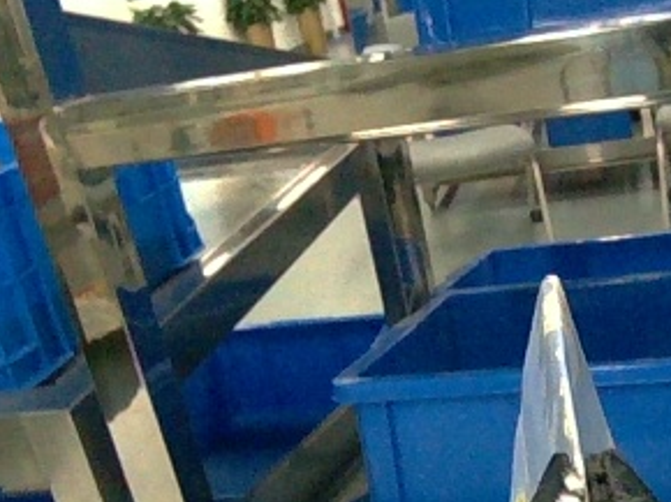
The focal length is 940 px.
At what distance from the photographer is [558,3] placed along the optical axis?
2.476ft

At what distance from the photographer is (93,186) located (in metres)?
0.614

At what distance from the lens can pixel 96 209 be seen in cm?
61.7

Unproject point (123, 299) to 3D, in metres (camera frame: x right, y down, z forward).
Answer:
(-0.133, 0.032, 0.629)

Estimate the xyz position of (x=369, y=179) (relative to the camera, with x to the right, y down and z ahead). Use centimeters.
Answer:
(4.9, -10.2, 133.1)

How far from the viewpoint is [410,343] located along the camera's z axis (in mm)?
845

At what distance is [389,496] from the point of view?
69.3cm

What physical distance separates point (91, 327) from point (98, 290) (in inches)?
1.06

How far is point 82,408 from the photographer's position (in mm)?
687

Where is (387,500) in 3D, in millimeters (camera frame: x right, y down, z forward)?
(39, 187, 695)

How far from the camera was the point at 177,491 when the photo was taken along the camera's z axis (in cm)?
66.1

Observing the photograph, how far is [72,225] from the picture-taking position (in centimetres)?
61.5

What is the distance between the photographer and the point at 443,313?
95.4 cm
